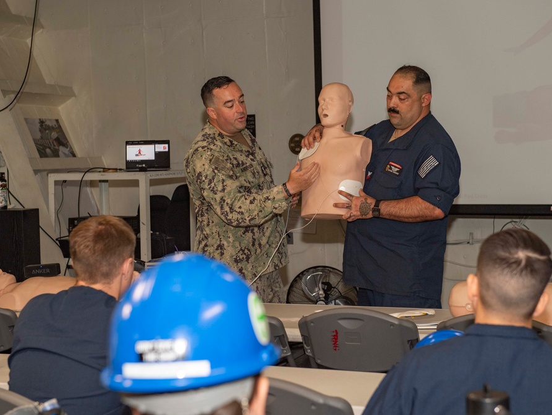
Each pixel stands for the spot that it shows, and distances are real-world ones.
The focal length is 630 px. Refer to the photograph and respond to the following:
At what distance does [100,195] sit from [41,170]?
0.54 m

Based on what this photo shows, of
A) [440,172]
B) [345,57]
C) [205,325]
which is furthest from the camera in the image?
[345,57]

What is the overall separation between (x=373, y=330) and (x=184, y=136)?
12.1 feet

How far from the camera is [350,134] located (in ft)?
10.0

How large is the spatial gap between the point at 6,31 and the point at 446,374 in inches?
224

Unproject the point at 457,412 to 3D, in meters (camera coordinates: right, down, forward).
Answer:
(0.37, 0.41, 1.27)

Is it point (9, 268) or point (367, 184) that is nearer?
point (367, 184)

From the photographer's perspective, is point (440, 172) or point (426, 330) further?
point (440, 172)

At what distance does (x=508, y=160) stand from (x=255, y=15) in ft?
8.01

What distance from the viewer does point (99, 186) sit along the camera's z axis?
5.64m

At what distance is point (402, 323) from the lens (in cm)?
224

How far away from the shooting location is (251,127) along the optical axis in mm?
5333

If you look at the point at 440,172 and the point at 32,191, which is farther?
the point at 32,191

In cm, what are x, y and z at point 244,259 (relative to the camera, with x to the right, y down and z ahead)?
(-16, 26, 319)

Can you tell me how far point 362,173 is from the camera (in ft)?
10.1

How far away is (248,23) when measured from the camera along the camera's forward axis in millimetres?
5330

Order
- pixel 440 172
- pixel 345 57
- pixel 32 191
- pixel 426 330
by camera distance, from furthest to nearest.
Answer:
pixel 32 191
pixel 345 57
pixel 440 172
pixel 426 330

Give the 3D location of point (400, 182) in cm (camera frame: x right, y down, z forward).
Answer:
(63, -13, 318)

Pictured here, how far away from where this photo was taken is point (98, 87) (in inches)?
234

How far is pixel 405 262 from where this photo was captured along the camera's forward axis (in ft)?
10.4

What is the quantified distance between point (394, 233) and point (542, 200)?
4.47 feet

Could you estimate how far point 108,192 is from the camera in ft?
18.6

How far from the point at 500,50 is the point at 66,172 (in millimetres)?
3647
